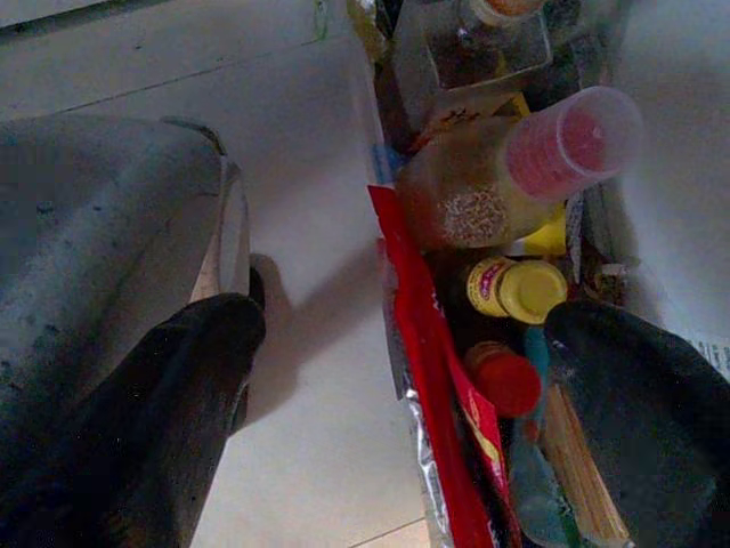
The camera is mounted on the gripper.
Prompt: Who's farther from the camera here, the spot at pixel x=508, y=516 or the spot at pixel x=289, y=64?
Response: spot at pixel x=289, y=64

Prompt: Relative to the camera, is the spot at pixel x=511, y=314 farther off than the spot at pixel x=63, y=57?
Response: No

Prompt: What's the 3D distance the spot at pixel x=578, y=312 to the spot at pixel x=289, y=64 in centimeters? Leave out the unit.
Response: 54.9

